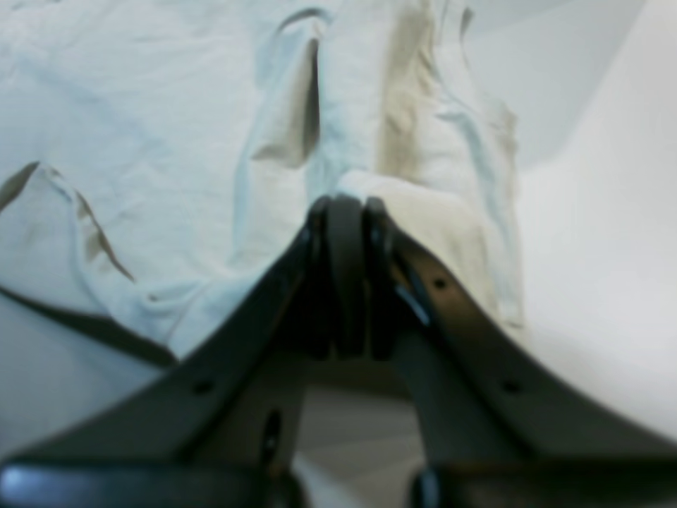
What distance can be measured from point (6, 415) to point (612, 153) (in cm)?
50.1

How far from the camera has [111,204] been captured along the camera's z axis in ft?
1.160

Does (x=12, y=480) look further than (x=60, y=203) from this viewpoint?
No

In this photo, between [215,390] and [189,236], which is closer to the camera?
[215,390]

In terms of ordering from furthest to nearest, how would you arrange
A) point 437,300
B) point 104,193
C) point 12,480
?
1. point 104,193
2. point 437,300
3. point 12,480

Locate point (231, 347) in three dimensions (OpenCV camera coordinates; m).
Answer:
(-0.018, 0.016, 0.068)

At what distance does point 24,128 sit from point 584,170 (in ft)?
1.765

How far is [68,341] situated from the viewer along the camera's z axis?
31.6 cm

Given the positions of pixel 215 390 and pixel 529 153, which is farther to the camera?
pixel 529 153

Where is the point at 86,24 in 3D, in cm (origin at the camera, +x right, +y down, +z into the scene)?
(-29.8, -27.2, 47.2)

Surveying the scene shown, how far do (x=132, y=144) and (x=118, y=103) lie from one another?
60 mm

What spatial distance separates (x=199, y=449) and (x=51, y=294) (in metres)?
0.353

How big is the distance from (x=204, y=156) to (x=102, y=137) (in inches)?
4.68

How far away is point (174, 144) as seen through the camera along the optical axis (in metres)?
0.369

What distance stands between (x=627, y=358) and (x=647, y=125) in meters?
0.184

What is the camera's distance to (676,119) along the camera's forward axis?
28.4cm

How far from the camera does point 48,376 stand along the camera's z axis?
30.7 centimetres

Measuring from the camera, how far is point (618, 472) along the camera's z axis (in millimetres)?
36

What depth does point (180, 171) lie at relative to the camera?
35.4 centimetres

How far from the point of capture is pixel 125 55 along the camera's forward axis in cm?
43.3

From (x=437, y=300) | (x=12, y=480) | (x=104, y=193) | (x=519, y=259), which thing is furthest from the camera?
(x=104, y=193)

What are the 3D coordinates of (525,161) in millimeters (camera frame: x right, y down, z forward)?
(148, -72, 296)

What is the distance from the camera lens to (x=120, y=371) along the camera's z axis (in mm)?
297
